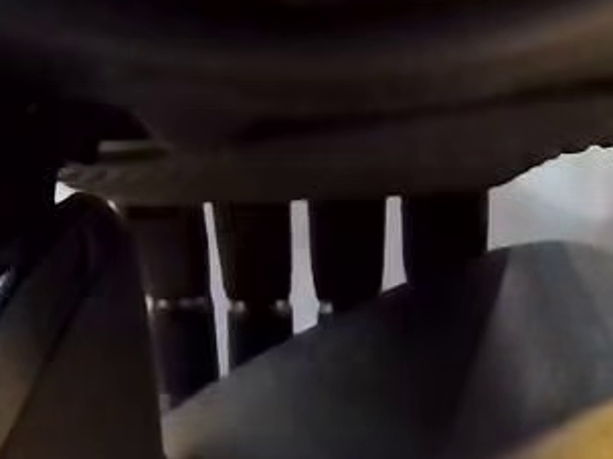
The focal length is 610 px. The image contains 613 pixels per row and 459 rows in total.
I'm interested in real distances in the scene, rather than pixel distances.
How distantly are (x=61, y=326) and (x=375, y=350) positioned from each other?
5.4cm

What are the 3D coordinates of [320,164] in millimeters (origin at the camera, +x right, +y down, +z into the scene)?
(1, -7, 73)

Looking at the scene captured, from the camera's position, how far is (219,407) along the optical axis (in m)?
0.100

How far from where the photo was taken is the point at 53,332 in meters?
0.057

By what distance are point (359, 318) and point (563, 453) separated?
0.037 m

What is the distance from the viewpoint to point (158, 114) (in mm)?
61

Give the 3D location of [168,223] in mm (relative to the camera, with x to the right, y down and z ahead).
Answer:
(-28, -1, 122)

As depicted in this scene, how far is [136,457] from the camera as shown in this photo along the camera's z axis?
0.069 meters

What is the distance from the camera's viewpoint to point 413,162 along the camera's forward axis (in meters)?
0.074

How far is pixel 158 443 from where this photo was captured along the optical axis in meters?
0.074

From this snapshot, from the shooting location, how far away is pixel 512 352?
95 mm

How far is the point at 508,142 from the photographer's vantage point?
0.236 feet

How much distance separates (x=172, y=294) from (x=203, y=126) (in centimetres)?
7.3

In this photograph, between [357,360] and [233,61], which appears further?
[357,360]

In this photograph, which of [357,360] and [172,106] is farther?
[357,360]

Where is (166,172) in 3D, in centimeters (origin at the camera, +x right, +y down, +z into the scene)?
(-1.7, -0.7, 7.3)

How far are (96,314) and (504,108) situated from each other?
48mm

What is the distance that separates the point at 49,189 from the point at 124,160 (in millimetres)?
11

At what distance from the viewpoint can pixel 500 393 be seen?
3.66 inches

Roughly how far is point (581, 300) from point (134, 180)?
75 mm
